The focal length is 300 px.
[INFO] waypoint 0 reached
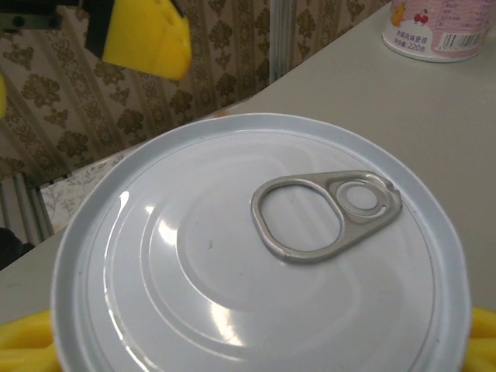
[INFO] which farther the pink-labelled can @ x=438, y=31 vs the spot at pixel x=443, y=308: The pink-labelled can @ x=438, y=31
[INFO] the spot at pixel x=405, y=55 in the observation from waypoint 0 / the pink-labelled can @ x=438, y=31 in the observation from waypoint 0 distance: 2.6 cm
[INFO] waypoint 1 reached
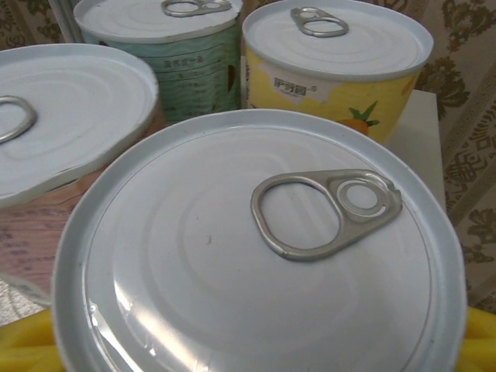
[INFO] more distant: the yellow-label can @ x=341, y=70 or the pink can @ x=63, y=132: The yellow-label can
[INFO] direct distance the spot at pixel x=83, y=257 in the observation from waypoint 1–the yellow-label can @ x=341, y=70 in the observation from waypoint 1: 9.4 cm
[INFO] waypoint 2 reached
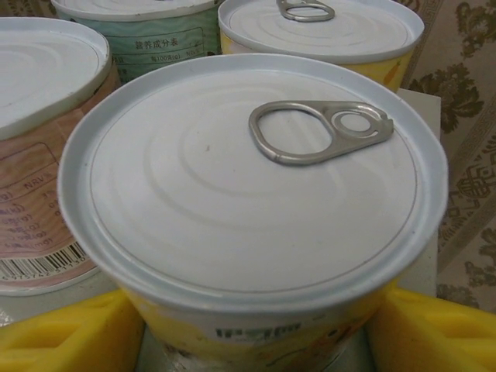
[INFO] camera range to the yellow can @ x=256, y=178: 5.7 cm
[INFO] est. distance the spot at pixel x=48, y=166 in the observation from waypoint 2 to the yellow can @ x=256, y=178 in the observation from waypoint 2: 5.4 cm
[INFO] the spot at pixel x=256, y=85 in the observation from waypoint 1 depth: 12.0 cm
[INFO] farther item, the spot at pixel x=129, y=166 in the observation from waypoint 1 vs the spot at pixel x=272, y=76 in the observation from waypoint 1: The spot at pixel x=272, y=76 in the observation from waypoint 1
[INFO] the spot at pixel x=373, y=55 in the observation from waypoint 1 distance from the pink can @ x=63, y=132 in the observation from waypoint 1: 10.5 cm
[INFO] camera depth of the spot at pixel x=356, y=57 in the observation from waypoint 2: 9.0 cm
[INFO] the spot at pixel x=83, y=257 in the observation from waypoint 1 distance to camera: 5.8 cm
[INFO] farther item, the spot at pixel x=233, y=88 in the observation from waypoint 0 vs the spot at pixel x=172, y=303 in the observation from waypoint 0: The spot at pixel x=233, y=88 in the observation from waypoint 0
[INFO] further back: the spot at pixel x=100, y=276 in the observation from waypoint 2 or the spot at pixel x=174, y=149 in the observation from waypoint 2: The spot at pixel x=100, y=276 in the observation from waypoint 2
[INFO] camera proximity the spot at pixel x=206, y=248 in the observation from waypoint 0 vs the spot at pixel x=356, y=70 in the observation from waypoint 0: The spot at pixel x=206, y=248 in the observation from waypoint 0
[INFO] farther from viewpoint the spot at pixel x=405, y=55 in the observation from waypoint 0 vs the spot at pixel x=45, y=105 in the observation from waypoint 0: The spot at pixel x=45, y=105 in the observation from waypoint 0
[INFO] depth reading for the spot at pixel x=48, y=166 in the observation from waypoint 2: 7.4 cm
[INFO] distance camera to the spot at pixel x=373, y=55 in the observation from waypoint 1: 11.0 cm
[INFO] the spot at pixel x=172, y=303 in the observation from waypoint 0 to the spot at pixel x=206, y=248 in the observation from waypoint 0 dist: 1.4 cm
